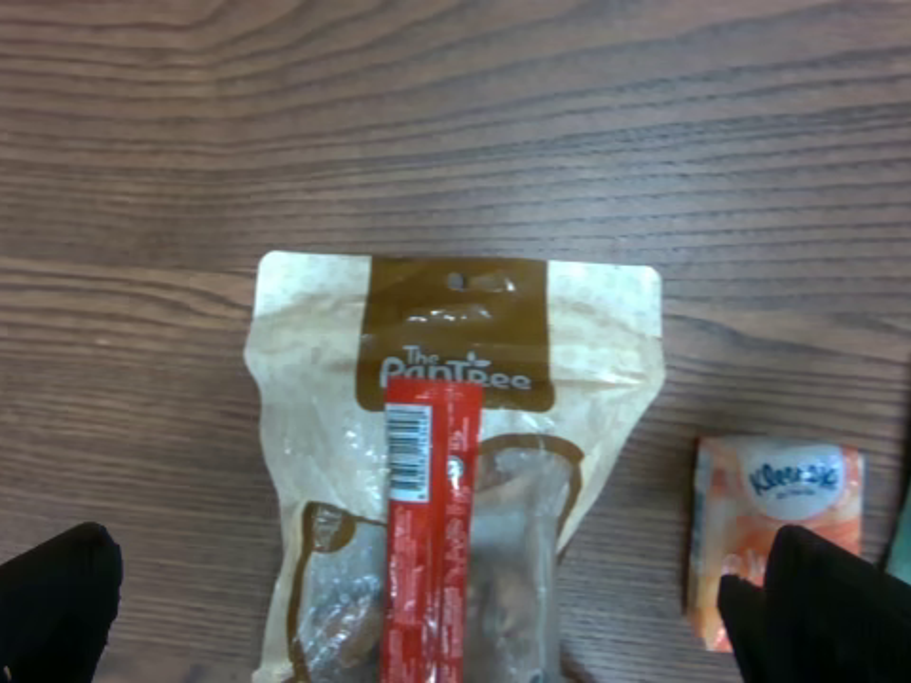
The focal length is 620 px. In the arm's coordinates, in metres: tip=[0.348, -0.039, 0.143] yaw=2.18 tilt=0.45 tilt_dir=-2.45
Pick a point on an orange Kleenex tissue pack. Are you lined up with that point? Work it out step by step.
Orange Kleenex tissue pack: at (771, 482)
Going straight down, the gripper lands at: (444, 439)
Gap right in the picture ≈ 0.115 m
Gap up in the picture ≈ -0.015 m
Picture right, in the arm's axes = (cos(yaw), sin(yaw)) = (cos(2.18), sin(2.18)) = (-0.572, 0.820)
Picture up, in the arm's axes = (-sin(yaw), cos(yaw)) = (-0.820, -0.572)
Move = gap right × picture right + gap up × picture up = 0.115 × (-0.572, 0.820) + (-0.015) × (-0.820, -0.572) = (-0.053, 0.103) m
Target = tip + move = (0.348, -0.039) + (-0.053, 0.103) = (0.295, 0.064) m
Length of the move = √((-0.053)² + 0.103²) = 0.116 m
Lined up (within 0.02 m)? 0.116 ≥ 0.02, so no
